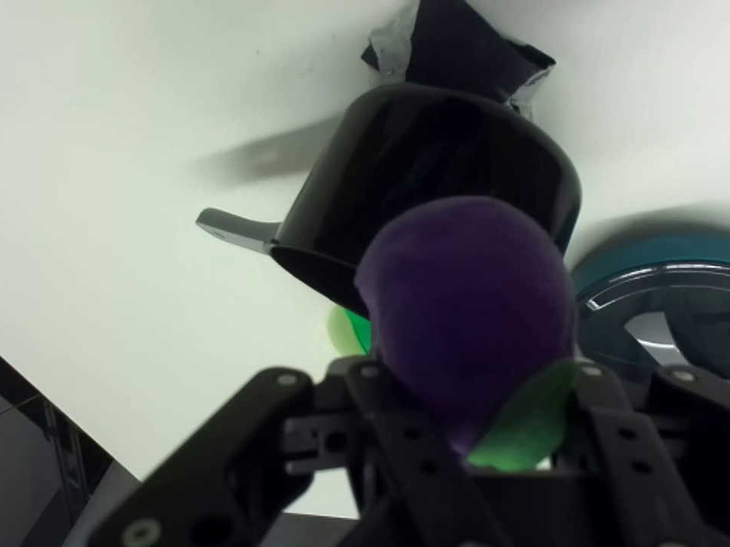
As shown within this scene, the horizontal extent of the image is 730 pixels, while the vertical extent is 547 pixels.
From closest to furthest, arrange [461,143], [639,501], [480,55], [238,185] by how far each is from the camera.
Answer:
[639,501] < [461,143] < [480,55] < [238,185]

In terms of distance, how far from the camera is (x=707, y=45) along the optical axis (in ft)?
0.74

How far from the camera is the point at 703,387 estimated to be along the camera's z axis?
123 millimetres

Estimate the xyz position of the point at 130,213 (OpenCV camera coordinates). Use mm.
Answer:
(-163, -42, 379)

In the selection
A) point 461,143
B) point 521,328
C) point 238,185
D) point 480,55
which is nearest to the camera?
point 521,328

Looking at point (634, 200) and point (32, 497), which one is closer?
point (634, 200)

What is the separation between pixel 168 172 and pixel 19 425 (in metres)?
2.62

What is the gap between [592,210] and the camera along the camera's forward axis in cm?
28.4

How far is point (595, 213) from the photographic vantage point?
0.936 ft

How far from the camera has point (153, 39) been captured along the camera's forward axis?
28.5 centimetres

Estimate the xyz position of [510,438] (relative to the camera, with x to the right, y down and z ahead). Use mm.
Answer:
(32, 36, 125)

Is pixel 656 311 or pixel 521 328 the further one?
pixel 656 311

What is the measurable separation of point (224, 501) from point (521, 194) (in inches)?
5.73

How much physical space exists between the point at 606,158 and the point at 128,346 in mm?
418

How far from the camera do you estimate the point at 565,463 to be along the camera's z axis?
0.392ft

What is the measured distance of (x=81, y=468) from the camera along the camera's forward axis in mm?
2624

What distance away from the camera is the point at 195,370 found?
49.3cm

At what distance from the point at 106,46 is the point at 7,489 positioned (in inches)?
107.96

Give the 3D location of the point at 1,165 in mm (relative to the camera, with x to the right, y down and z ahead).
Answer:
(-257, -77, 381)

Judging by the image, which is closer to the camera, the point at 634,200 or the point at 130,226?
the point at 634,200

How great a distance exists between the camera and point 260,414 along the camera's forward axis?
0.358 feet

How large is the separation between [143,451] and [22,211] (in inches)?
13.87

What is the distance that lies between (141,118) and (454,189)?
0.22 m
